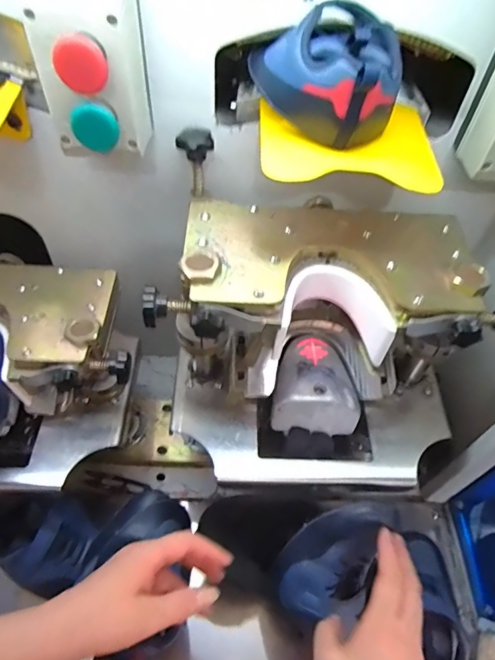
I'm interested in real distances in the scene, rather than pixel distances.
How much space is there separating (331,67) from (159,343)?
523mm

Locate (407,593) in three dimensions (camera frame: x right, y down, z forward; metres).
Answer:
(0.137, 0.227, 0.360)

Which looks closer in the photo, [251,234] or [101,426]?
[251,234]

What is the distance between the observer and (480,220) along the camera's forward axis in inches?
21.63

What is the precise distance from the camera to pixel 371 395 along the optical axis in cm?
49.4

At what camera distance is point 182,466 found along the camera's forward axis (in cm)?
62.8

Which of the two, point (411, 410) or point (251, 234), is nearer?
point (251, 234)

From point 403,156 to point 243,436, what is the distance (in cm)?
31.1

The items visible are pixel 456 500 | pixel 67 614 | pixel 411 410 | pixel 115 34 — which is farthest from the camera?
pixel 456 500

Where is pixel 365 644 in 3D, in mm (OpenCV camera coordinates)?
(93, 249, 329)

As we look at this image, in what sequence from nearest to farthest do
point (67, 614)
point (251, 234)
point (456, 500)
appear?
point (67, 614) → point (251, 234) → point (456, 500)

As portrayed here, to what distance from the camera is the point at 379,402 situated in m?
0.501

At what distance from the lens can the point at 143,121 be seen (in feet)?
1.352

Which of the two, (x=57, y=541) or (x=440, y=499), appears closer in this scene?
(x=57, y=541)

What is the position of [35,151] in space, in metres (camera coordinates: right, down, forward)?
(-0.219, -0.182, 0.469)

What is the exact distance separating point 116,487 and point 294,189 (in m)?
0.462

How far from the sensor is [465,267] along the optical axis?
0.414 meters

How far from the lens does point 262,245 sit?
17.16 inches

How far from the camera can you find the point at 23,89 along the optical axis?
43.6 centimetres

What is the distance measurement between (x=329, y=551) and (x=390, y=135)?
0.400 meters

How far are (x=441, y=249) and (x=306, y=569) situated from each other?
1.154 feet

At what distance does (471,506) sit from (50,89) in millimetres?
639

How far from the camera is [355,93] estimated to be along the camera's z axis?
33.9 cm
